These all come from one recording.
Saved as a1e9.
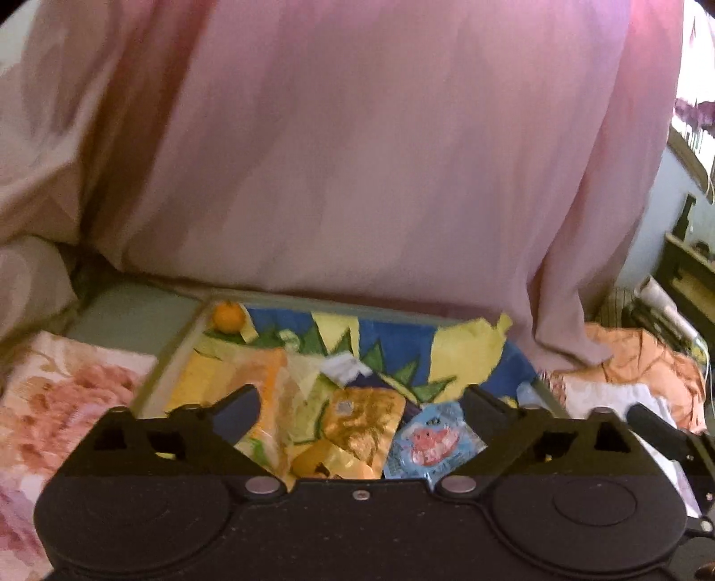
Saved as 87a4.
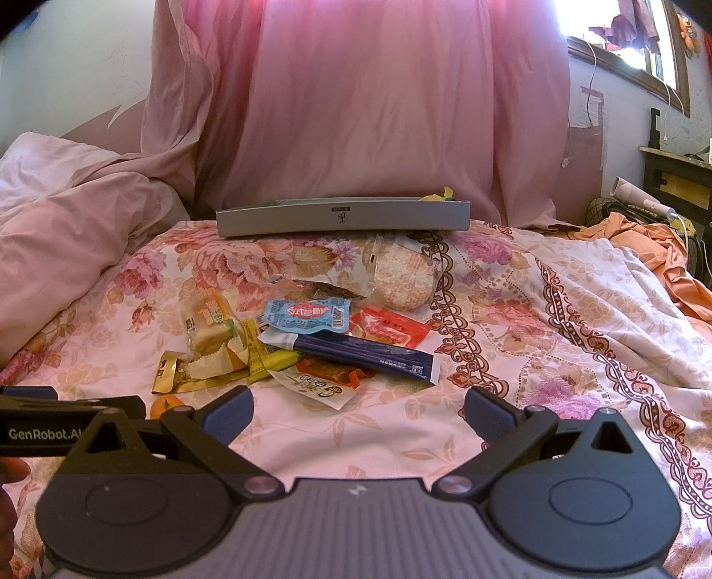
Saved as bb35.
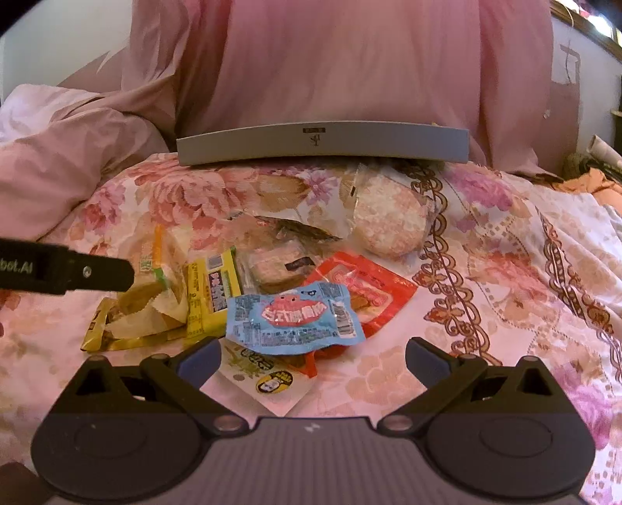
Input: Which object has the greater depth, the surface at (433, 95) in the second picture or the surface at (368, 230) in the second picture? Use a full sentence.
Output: Depth comparison of the surface at (433, 95) in the second picture and the surface at (368, 230) in the second picture: the farther is the surface at (433, 95) in the second picture.
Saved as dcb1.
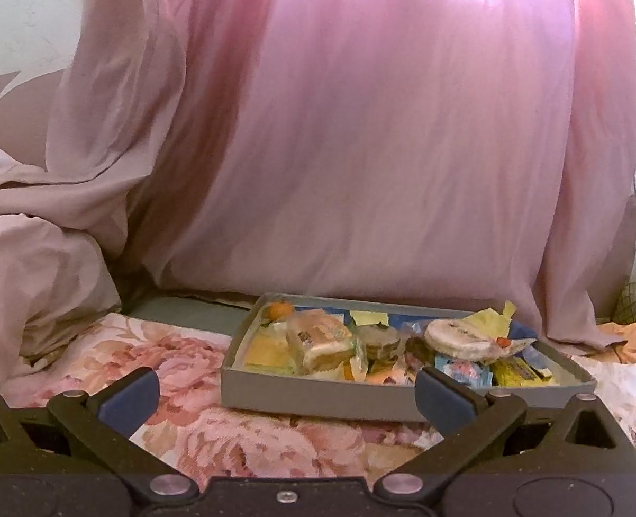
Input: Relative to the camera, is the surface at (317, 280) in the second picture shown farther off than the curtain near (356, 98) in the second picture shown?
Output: no
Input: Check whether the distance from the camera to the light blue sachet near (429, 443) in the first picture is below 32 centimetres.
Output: yes
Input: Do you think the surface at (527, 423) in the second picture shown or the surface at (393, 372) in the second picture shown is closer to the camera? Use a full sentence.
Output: Out of the surface at (527, 423) in the second picture shown and the surface at (393, 372) in the second picture shown, closest to the camera is the surface at (527, 423) in the second picture shown.
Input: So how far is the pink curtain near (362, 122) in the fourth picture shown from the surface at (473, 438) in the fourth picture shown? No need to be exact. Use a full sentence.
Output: The vector from the pink curtain near (362, 122) in the fourth picture shown to the surface at (473, 438) in the fourth picture shown has a length of 55 centimetres.
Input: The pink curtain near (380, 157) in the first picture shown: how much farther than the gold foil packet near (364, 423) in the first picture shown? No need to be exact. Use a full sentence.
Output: The range offset of the pink curtain near (380, 157) in the first picture shown beyond the gold foil packet near (364, 423) in the first picture shown is 12 centimetres.
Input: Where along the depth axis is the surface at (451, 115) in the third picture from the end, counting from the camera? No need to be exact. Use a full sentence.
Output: The camera is separated from the surface at (451, 115) in the third picture from the end by 55 centimetres.
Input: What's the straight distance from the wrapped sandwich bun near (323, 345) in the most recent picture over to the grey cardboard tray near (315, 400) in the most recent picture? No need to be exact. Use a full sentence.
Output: Going straight from the wrapped sandwich bun near (323, 345) in the most recent picture to the grey cardboard tray near (315, 400) in the most recent picture covers 5 centimetres.
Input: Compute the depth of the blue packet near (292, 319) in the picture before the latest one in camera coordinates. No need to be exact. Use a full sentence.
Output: The distance between the lens and the blue packet near (292, 319) in the picture before the latest one is 19 centimetres.
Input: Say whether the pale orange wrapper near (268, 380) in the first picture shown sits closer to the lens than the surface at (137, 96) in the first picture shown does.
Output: yes
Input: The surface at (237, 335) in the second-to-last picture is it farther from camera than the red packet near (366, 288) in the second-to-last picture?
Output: no
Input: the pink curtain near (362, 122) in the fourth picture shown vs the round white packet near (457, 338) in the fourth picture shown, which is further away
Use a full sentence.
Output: Of the two, the pink curtain near (362, 122) in the fourth picture shown and the round white packet near (457, 338) in the fourth picture shown, the farther is the pink curtain.
